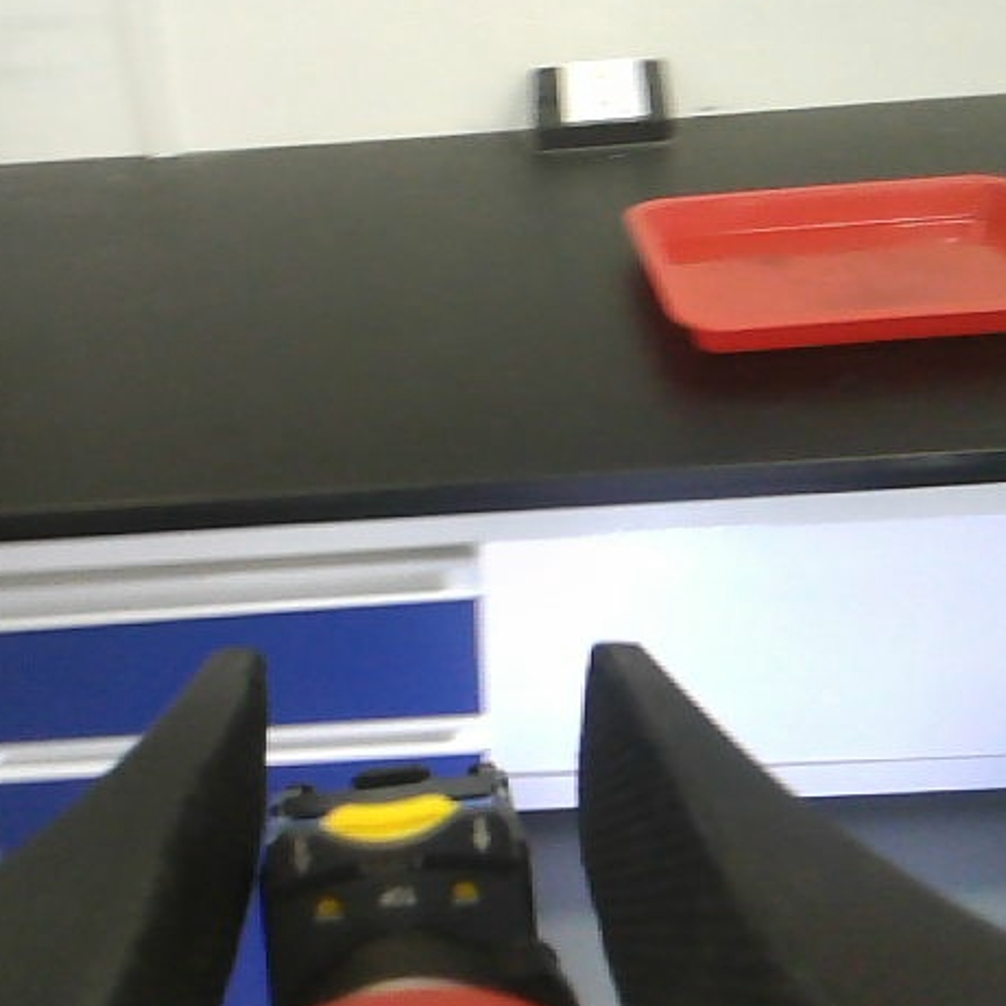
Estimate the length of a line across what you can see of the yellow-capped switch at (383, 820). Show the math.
True size ≈ 1.5 cm
Edge pixels: (324, 828), (454, 812)
Size in pixels = √((454 - 324)² + (828 - 812)²) = 131 px
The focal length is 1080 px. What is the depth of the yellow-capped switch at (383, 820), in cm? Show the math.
Depth = focal length · true size / size in pixels = 1080 · 1.5 / 131 = 12.4 cm
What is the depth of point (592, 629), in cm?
122.8
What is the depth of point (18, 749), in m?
0.773
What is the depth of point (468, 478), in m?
0.651
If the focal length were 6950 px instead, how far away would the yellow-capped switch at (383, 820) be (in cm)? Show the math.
Depth = focal length · true size / size in pixels = 6950 · 1.5 / 131 = 79.6 cm
